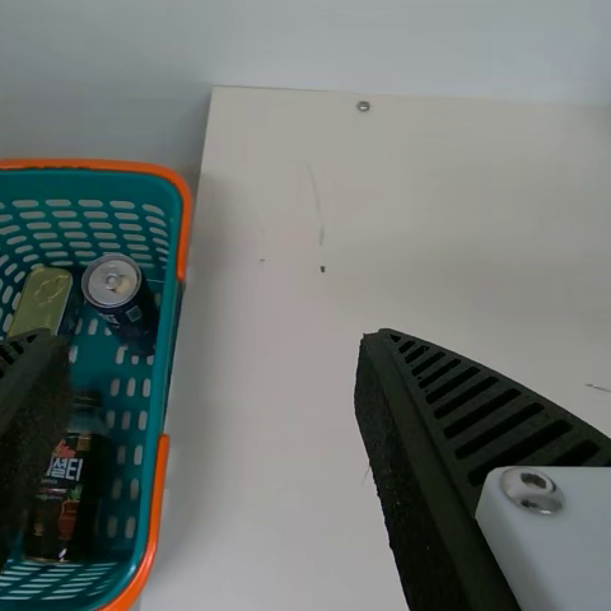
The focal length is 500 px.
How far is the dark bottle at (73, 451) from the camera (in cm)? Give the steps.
Actual size ≈ 15.9 cm
Endpoints: (54, 561), (84, 391)
Size in pixels = √((84 - 54)² + (561 - 391)²) = 173 px
Distance = focal length × actual size / size in pixels = 500 × 15.9 / 173 = 46.0 cm
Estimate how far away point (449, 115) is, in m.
0.541
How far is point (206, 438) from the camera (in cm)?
41.2
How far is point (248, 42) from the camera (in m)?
0.512
